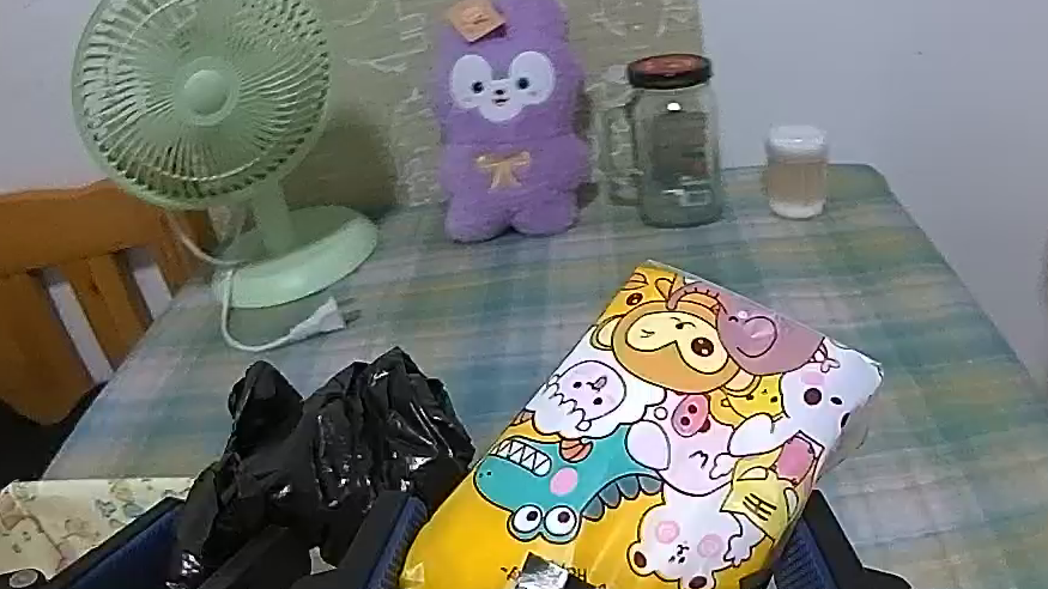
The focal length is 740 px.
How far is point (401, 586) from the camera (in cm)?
10.2
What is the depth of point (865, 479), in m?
0.375
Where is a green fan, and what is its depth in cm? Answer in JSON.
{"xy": [203, 66], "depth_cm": 46.3}
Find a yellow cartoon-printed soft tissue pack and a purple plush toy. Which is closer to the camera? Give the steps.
Yellow cartoon-printed soft tissue pack: at (595, 563), depth ≈ 10.0 cm
Purple plush toy: at (509, 87), depth ≈ 61.3 cm
Comparison: 10.0 < 61.3
Closer to the camera: yellow cartoon-printed soft tissue pack
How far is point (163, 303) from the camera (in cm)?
80.8
